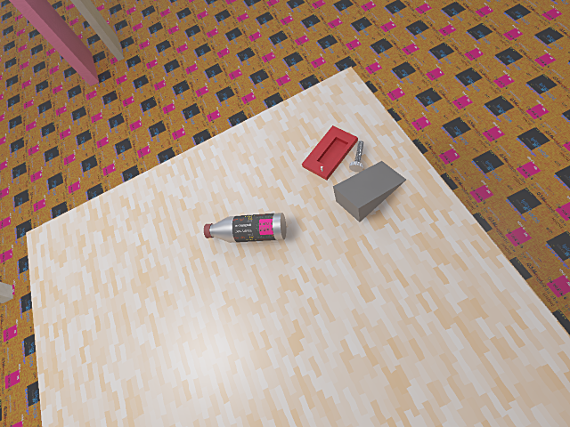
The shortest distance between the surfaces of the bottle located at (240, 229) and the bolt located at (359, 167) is 0.17m.
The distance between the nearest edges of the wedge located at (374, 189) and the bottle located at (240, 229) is 0.11m.
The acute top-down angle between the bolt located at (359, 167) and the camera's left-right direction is 76 deg.
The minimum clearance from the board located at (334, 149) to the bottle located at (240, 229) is 0.12m.
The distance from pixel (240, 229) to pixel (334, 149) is 0.28m.
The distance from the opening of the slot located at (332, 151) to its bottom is 0.01m.
